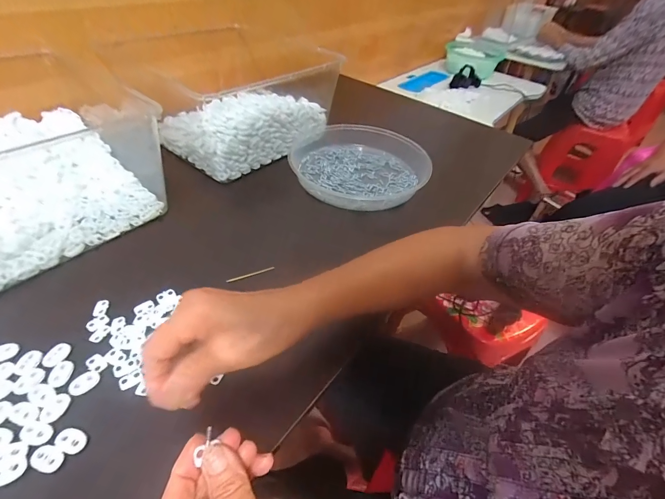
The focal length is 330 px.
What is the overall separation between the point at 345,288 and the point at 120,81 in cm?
60.8

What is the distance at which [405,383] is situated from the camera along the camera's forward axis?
55.1 centimetres

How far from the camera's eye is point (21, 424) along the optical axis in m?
0.258

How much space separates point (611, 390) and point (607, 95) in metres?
1.882

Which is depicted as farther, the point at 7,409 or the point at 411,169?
the point at 411,169

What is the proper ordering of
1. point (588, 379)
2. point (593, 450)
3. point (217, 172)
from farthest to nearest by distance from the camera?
point (217, 172), point (588, 379), point (593, 450)

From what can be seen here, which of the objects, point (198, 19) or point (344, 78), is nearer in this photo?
point (198, 19)

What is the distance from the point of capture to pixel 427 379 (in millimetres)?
544

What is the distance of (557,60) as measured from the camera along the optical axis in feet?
4.848

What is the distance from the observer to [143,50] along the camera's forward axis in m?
0.601

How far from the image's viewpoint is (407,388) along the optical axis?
21.65 inches

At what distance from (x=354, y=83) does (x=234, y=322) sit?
2.860 ft

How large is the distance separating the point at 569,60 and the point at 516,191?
2.395 feet

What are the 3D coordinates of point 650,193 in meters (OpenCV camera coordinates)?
(0.957, -0.170, 0.980)

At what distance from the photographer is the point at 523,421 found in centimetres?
25.0

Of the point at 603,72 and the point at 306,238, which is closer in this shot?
the point at 306,238

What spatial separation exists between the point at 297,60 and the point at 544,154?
4.974 feet

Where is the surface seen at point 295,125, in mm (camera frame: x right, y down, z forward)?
(-64, -215, 564)

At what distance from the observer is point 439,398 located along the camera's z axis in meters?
0.443

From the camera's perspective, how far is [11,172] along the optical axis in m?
0.405

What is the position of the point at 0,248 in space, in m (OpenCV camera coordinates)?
(-0.359, -0.001, 0.352)

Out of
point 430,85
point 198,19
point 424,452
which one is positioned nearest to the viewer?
point 424,452

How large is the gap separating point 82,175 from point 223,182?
191mm
